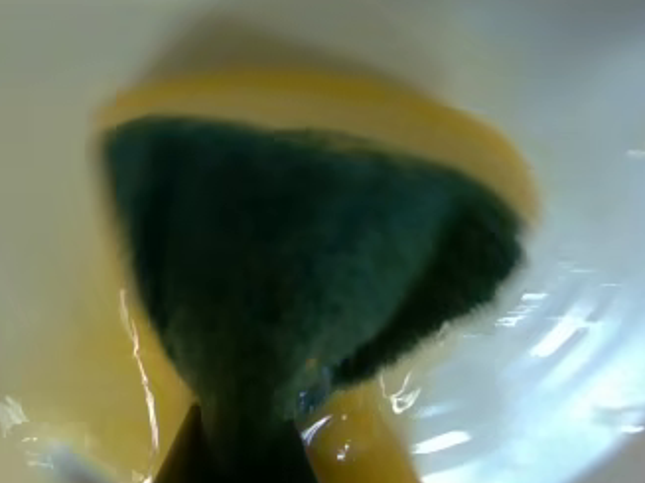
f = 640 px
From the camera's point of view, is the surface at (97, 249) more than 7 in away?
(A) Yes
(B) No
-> B
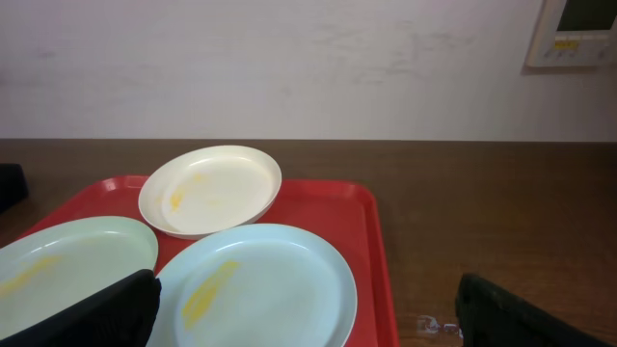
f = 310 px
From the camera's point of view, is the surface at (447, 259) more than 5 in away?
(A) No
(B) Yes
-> B
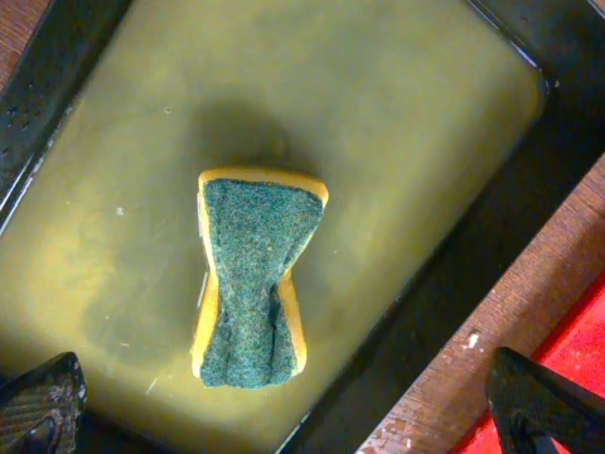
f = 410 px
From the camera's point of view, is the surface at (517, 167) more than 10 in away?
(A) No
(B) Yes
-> A
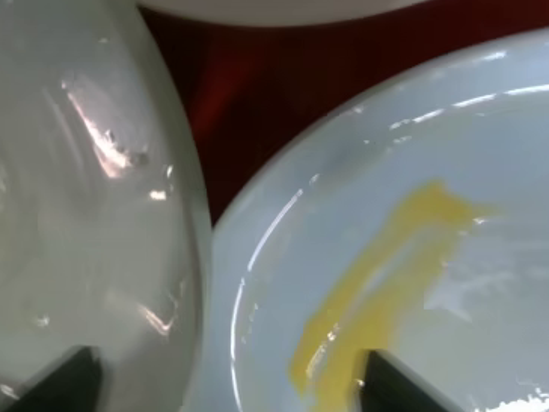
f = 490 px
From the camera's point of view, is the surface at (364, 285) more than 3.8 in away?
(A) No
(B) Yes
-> B
